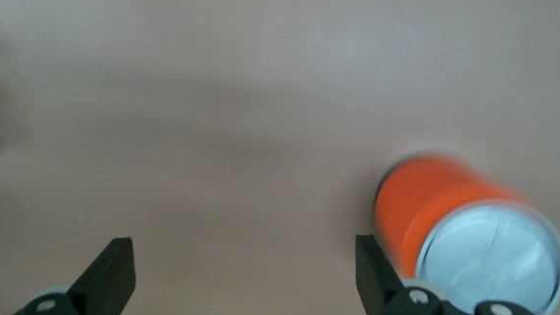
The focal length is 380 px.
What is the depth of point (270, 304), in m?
0.68
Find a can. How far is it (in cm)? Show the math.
Position in the image: (457, 231)
Endpoints: (444, 291), (500, 185)
Size in the image = √((500 - 444)² + (291 - 185)²) = 120 px
Physical size ≈ 14.1 cm
Depth = focal length × physical size / size in the image = 380 × 14.1 / 120 = 44.6 cm
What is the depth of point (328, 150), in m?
0.63
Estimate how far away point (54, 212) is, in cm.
69.7
